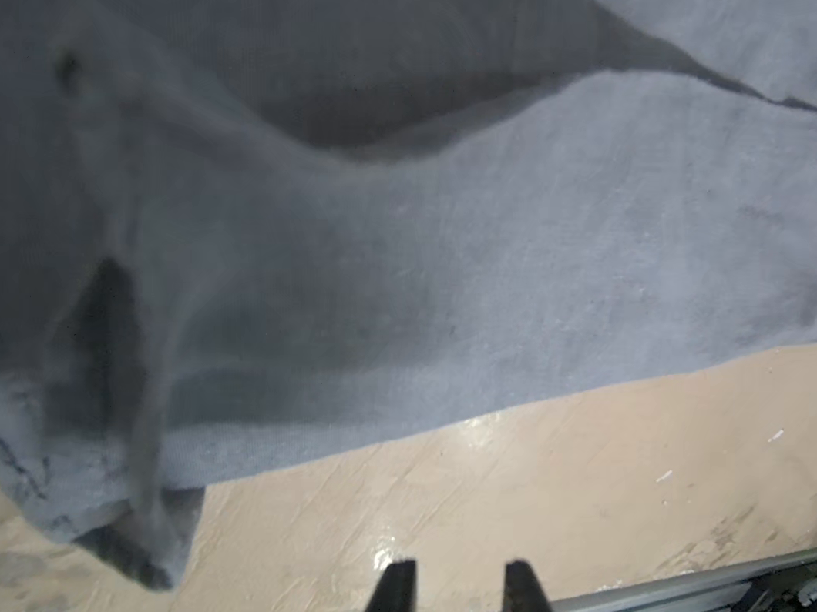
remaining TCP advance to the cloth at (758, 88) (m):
0.079
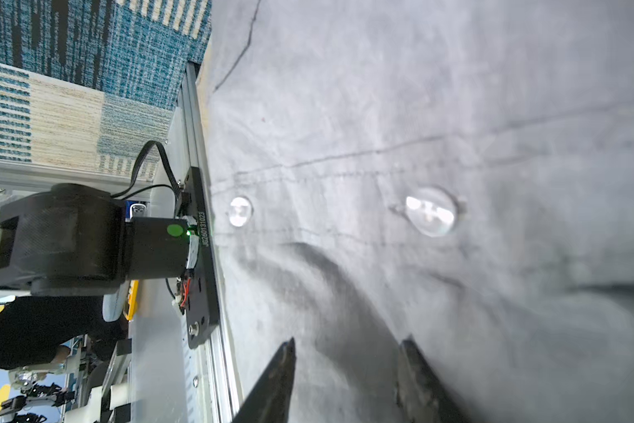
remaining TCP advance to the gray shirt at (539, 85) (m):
0.008
